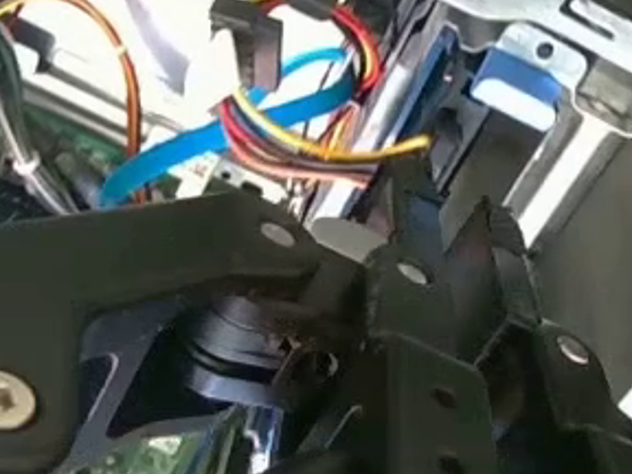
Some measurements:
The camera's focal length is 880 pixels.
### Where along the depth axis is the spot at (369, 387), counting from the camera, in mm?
93 mm

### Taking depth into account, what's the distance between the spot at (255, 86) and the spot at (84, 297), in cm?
10.9 cm

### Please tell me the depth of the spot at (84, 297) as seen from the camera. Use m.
0.086 m

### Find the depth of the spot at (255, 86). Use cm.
18.8 cm

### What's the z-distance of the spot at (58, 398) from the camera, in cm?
7.4 cm

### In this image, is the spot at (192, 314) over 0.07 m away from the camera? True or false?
true

